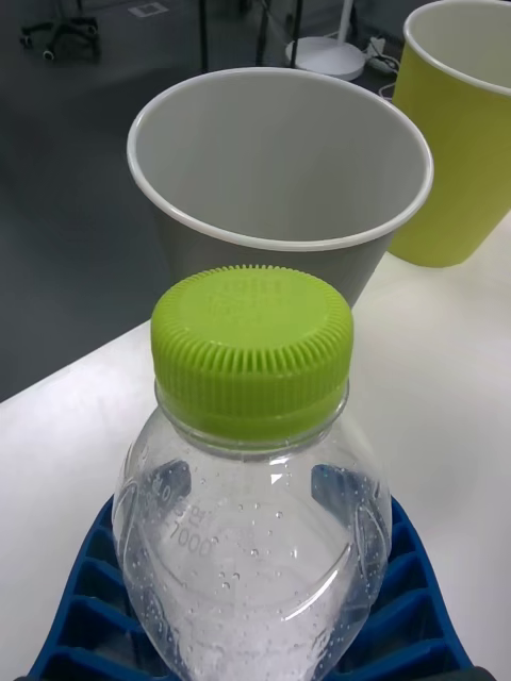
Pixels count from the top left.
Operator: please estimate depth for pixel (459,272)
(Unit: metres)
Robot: 0.545
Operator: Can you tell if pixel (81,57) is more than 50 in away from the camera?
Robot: yes
